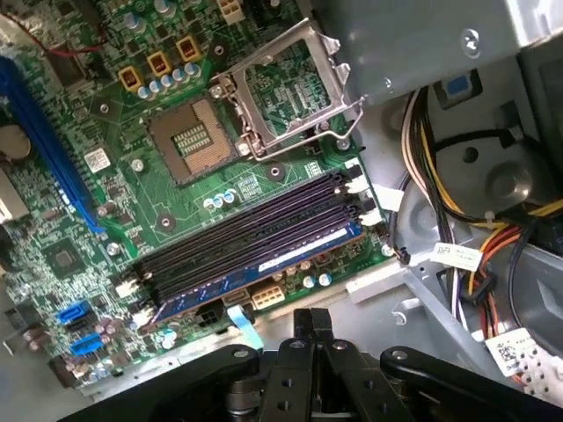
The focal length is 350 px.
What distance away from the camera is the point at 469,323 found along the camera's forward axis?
9.19 inches

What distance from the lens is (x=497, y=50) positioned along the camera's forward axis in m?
0.068

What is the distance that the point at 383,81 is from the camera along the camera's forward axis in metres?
0.138

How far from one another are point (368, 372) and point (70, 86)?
8.39 inches

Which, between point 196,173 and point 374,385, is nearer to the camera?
point 374,385

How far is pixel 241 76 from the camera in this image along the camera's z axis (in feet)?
0.624

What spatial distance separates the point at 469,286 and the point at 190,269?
0.554 feet

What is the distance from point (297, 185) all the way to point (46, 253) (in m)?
0.166

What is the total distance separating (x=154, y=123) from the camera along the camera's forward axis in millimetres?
201

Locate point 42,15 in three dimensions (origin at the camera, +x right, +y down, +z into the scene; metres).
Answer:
(-0.133, -0.111, 0.191)

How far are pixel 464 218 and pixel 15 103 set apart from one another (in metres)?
0.266

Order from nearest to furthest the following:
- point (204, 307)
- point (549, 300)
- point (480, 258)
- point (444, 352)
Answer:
point (549, 300) → point (480, 258) → point (204, 307) → point (444, 352)

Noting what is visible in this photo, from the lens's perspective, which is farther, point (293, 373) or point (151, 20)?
point (151, 20)

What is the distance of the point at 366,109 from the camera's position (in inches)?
8.24

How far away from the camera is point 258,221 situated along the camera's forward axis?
0.210 m

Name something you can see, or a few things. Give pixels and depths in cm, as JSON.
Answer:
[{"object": "motherboard", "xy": [220, 168], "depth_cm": 20.9}, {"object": "ram", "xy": [264, 268], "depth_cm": 19.6}]

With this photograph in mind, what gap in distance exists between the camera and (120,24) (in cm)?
19.2

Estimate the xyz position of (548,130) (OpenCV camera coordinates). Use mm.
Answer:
(158, -50, 204)
